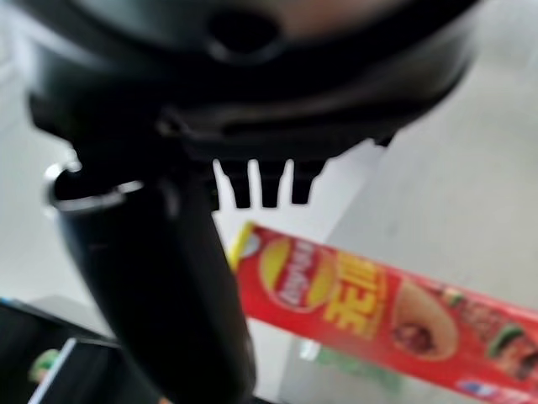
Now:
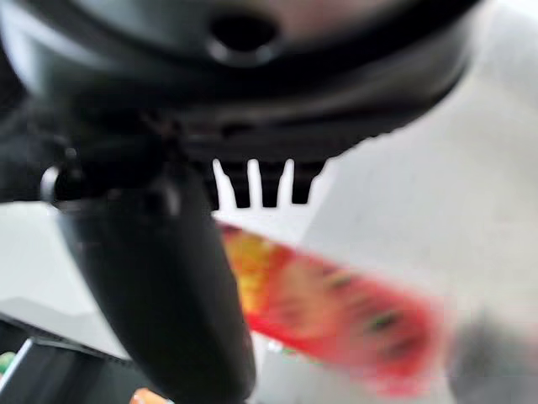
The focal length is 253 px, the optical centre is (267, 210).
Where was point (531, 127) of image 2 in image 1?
out of view
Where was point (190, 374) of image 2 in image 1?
on the gripper
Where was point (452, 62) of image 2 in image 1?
on the gripper
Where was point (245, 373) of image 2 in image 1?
on the gripper
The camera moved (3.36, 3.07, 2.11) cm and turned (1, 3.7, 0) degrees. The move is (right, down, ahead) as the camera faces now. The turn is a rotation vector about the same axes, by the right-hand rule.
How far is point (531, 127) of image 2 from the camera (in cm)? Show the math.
In image 1: out of view, so can't triangulate
Estimated depth ≈ 19.7 cm
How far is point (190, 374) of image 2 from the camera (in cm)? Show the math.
In image 1: it moves with the camera, so can't triangulate
Estimated depth ≈ 7.2 cm
